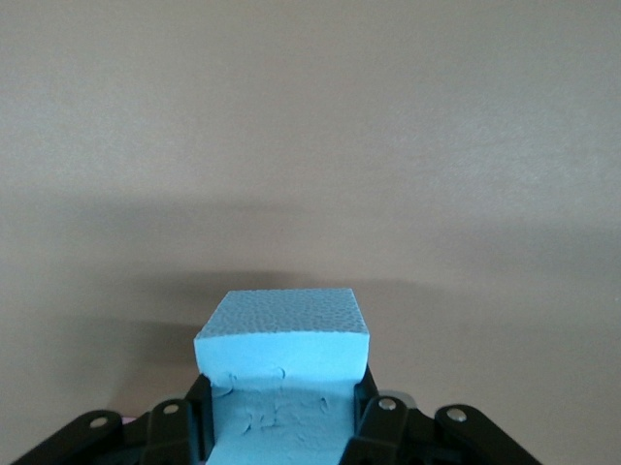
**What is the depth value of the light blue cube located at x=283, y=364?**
Its depth is about 12.2 centimeters.

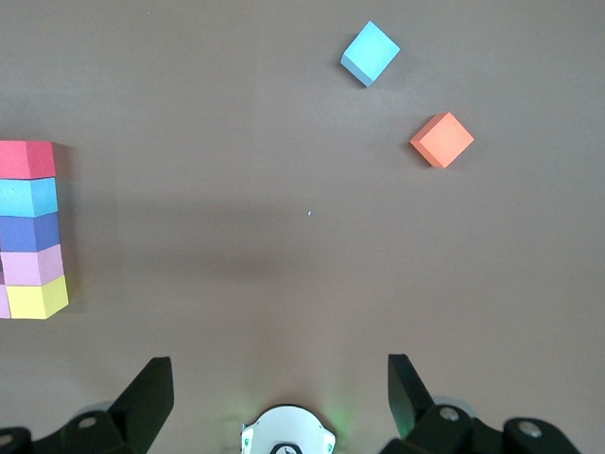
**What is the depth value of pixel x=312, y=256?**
Its depth is about 66.3 centimeters.

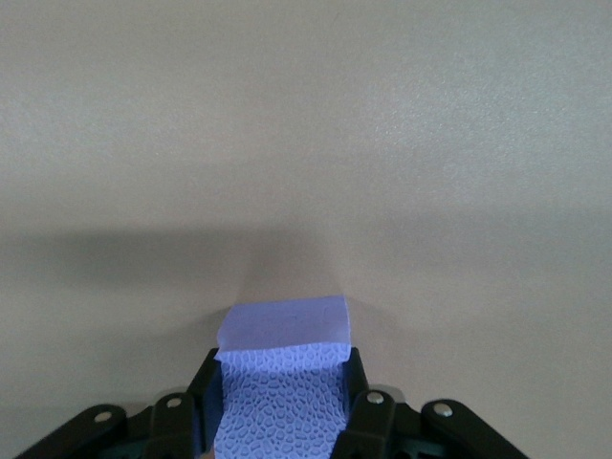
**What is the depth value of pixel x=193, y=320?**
Its depth is about 20.1 centimeters.

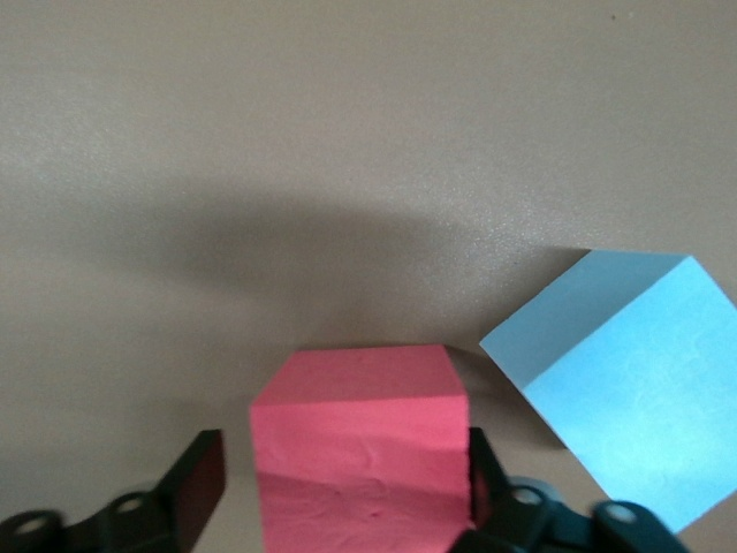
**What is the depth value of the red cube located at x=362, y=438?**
Its depth is about 12.2 centimeters.

